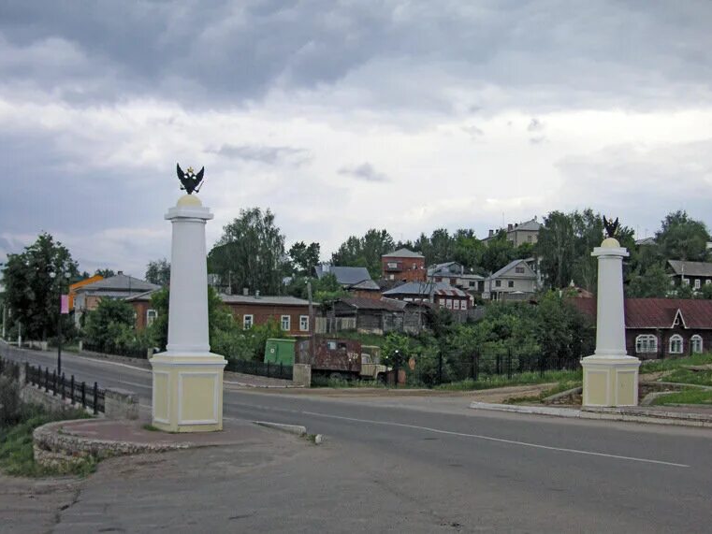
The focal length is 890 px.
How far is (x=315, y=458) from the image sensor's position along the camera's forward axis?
13915 millimetres

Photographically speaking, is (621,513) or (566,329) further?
(566,329)

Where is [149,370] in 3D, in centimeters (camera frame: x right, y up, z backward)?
(-1222, -614, -5274)

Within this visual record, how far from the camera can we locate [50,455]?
15055 millimetres

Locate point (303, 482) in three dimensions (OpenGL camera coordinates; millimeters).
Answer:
(-686, -2820, -11689)

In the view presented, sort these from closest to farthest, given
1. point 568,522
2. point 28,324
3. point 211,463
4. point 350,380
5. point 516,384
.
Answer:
point 568,522, point 211,463, point 516,384, point 350,380, point 28,324

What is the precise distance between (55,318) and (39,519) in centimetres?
6612

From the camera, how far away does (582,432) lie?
58.6 ft

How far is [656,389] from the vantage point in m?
25.7

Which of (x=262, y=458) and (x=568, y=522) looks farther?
(x=262, y=458)

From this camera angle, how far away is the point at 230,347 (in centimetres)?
5173

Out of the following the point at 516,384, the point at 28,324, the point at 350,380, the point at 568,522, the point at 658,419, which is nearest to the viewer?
the point at 568,522

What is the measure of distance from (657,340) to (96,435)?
5414cm

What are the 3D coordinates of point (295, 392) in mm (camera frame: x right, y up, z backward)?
(-2688, -5544, -39442)

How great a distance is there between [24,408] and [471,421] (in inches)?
778

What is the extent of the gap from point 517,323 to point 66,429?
42.1 m

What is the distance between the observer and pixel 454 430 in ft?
62.6

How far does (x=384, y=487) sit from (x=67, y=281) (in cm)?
4555

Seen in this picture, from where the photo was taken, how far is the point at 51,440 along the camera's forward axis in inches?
593

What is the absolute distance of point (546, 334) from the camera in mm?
50296

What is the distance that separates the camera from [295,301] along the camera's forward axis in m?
79.9

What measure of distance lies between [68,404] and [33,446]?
9622mm

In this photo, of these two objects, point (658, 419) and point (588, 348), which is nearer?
point (658, 419)
